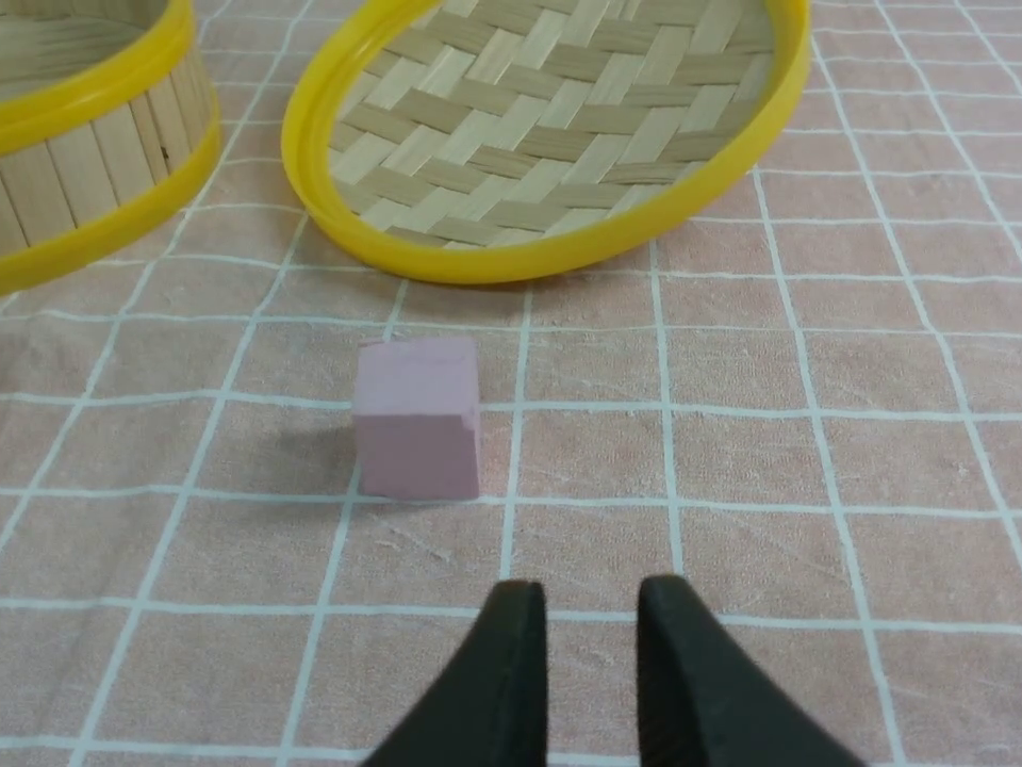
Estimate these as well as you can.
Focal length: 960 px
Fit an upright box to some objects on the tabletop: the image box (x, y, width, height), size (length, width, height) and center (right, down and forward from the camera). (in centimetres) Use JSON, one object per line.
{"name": "pink cube", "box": [352, 338, 129, 163], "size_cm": [3.5, 3.2, 3.5], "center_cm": [-2.6, 1.2, 28.6]}

